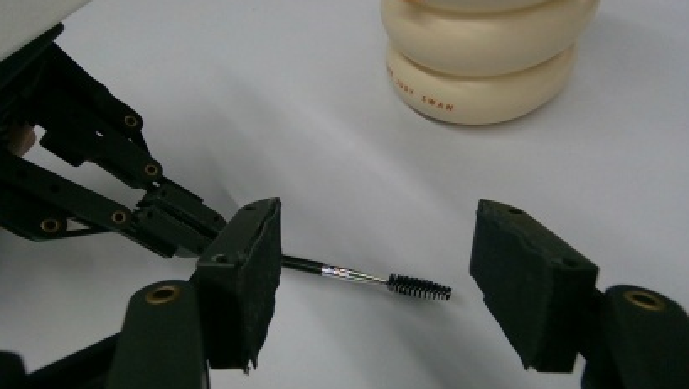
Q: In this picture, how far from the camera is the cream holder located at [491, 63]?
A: It's roughly 0.162 m from the lens.
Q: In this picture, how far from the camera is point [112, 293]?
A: It's roughly 0.192 m from the lens.
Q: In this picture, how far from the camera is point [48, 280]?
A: It's roughly 0.206 m from the lens.
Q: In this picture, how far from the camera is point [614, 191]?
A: It's roughly 0.167 m from the lens.
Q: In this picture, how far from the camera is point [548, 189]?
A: It's roughly 0.174 m from the lens.
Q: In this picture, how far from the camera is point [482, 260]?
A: It's roughly 0.093 m from the lens.
